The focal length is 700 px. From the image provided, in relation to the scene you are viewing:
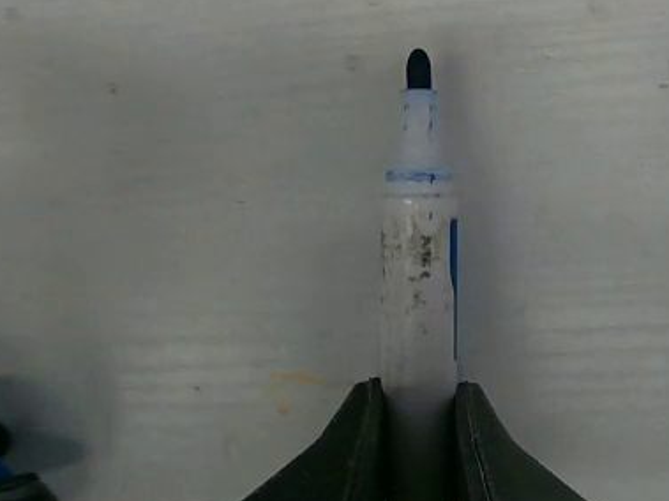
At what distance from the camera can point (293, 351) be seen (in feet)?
0.52

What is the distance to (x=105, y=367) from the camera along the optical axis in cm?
16.4

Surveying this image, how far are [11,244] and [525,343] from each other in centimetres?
11.4

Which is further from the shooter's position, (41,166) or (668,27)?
(41,166)

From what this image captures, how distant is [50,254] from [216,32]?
0.06 metres

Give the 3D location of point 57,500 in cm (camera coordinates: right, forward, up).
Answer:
(-6.6, 17.4, -6.0)

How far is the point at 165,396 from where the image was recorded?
0.16 m

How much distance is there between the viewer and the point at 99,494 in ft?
0.56

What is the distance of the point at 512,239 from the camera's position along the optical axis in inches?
5.68

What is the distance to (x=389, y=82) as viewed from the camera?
0.14 metres

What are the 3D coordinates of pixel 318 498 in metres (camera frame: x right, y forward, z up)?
(-0.002, 0.084, -0.030)

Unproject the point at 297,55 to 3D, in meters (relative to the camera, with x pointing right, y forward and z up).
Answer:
(-0.007, 0.143, 0.039)

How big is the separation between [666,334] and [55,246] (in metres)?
0.14

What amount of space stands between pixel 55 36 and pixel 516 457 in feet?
0.40

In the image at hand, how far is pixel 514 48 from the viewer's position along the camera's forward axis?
136 mm

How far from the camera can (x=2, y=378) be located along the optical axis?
6.64 inches

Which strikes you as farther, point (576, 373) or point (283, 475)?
point (576, 373)

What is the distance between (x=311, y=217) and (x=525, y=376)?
0.06 meters

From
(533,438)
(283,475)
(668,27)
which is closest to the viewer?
(283,475)

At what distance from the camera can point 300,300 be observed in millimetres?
154

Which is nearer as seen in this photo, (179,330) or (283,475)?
(283,475)

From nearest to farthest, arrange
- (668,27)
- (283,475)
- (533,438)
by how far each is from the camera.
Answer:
(283,475), (668,27), (533,438)

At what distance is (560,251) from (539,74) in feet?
0.12
